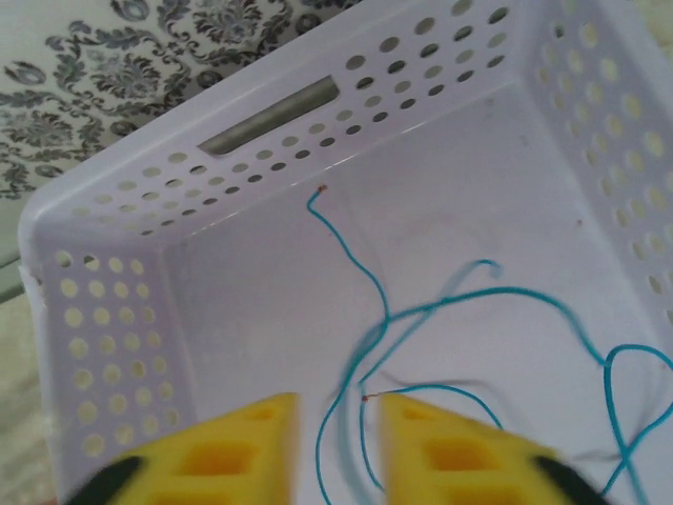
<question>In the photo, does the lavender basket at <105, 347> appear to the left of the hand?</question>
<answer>yes</answer>
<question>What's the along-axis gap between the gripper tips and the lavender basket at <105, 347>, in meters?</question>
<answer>Approx. 0.096 meters.</answer>
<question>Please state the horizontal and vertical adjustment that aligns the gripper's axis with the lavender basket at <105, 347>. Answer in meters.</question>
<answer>0.115 meters to the left, 0.057 meters down.</answer>
